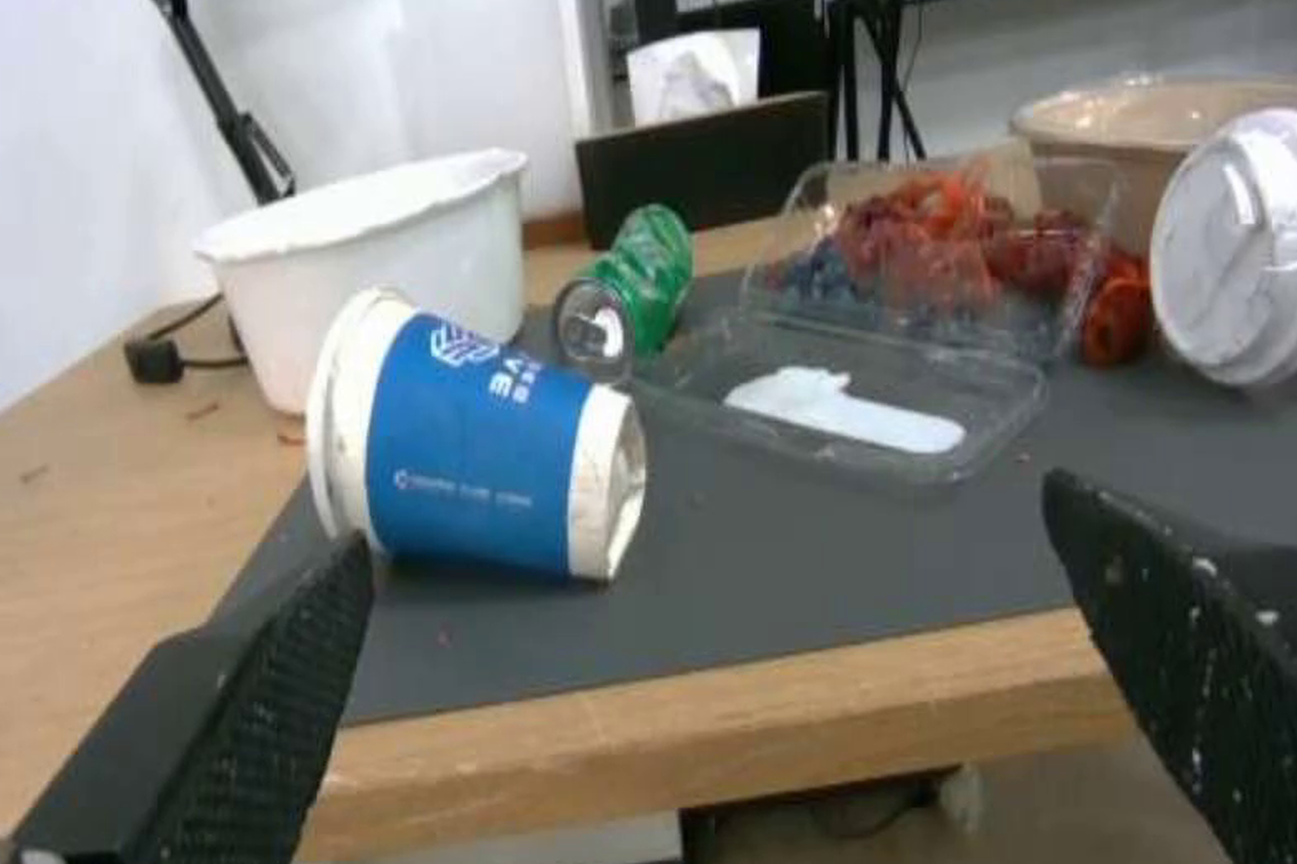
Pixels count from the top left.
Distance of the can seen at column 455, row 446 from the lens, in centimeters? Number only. 30.6
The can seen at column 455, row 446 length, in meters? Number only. 0.135
